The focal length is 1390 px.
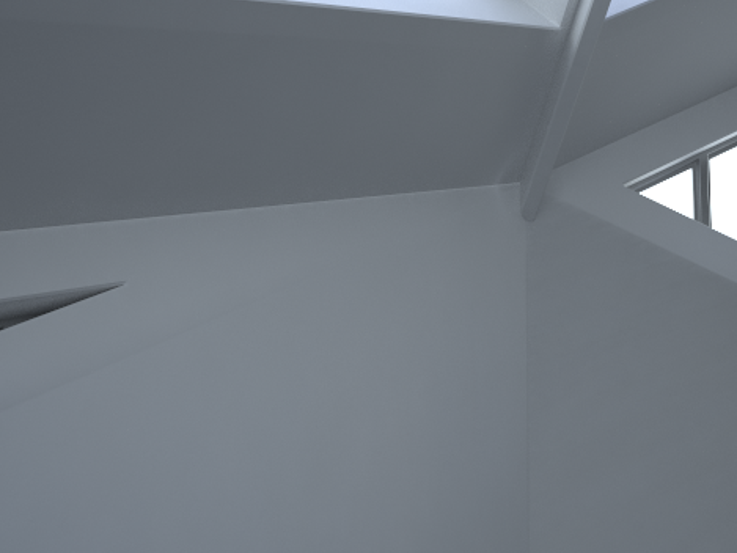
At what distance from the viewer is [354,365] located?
41.2 ft

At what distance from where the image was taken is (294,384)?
11.8 m

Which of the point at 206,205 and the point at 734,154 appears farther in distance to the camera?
the point at 734,154

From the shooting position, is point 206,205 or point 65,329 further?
point 206,205

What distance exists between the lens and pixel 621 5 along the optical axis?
14.4 m

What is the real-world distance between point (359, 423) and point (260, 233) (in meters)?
1.96

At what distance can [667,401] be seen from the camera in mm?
15451

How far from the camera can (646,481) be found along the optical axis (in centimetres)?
1518

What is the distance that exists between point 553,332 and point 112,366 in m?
6.47

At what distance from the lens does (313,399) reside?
39.4 feet

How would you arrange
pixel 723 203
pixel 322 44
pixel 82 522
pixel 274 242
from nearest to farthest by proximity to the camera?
pixel 82 522
pixel 322 44
pixel 274 242
pixel 723 203

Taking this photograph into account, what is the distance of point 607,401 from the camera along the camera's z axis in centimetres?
1530

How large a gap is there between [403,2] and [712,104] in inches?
231

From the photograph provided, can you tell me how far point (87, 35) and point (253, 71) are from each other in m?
1.77

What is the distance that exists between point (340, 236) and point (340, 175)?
55 cm

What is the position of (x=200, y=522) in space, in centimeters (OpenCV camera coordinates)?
(-127, 187, 1069)

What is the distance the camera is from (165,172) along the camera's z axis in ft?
35.4

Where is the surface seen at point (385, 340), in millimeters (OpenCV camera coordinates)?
(165, 594, 13024)

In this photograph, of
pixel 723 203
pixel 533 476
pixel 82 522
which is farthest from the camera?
pixel 723 203

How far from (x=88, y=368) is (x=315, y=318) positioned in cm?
266

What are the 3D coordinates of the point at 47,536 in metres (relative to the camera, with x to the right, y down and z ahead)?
(-2.13, 1.74, 9.48)

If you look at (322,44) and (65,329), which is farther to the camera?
(322,44)

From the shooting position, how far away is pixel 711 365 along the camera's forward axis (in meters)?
15.7
